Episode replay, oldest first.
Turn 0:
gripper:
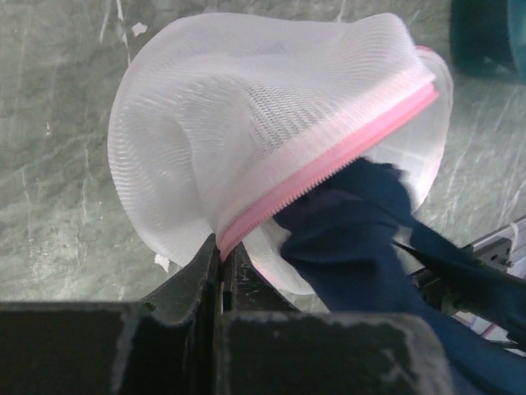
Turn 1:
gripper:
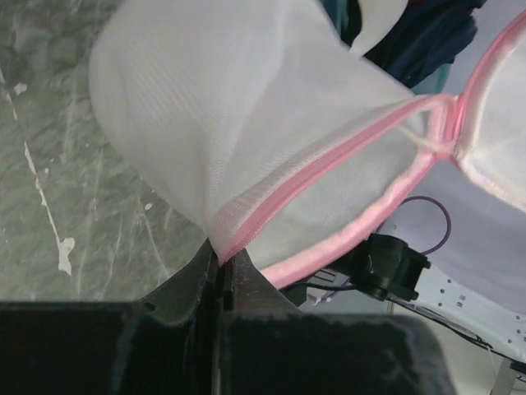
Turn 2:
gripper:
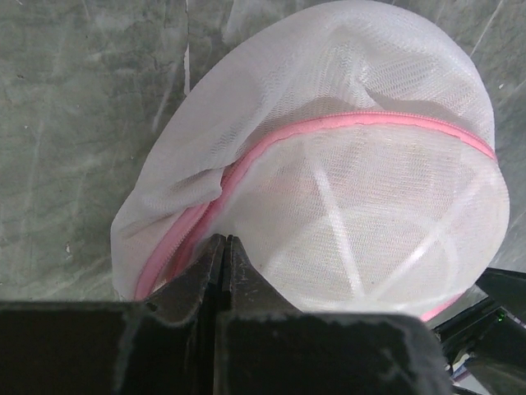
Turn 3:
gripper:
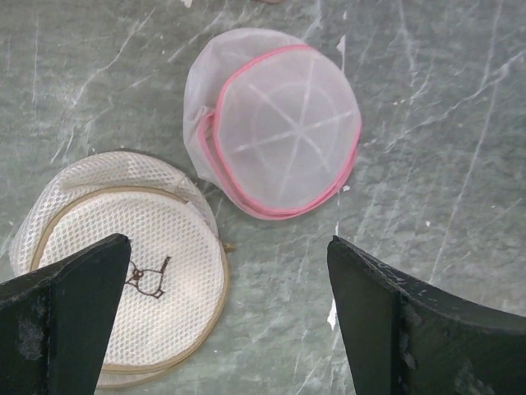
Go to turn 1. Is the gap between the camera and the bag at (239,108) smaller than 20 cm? yes
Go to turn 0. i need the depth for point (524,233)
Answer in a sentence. That's 54.2 cm.
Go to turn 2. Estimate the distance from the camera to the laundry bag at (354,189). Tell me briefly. Close to 13.9 cm.
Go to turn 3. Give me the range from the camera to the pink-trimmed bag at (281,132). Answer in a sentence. The depth is 32.9 cm.
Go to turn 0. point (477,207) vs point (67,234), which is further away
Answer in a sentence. Point (477,207) is the more distant one.
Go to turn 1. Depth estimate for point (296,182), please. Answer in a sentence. Point (296,182) sits about 13.2 cm away.
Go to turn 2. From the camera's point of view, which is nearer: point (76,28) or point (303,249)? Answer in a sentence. That's point (76,28).
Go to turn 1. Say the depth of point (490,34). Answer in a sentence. It's about 57.5 cm away.
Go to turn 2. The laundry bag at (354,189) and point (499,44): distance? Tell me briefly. Somewhere around 15.1 cm.
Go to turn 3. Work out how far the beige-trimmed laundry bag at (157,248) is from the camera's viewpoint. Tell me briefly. Roughly 30.7 cm from the viewpoint.
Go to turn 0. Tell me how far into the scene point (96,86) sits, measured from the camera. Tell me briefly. Looks like 19.0 cm.
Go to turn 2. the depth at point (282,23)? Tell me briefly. About 12.5 cm from the camera.
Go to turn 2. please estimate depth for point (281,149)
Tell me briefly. Around 13.6 cm.
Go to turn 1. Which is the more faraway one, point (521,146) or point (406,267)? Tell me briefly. point (406,267)
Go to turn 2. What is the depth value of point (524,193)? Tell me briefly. Roughly 33.8 cm from the viewpoint.
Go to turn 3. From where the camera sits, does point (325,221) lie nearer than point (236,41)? no
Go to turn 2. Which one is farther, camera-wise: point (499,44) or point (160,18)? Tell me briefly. Point (499,44), I'd say.
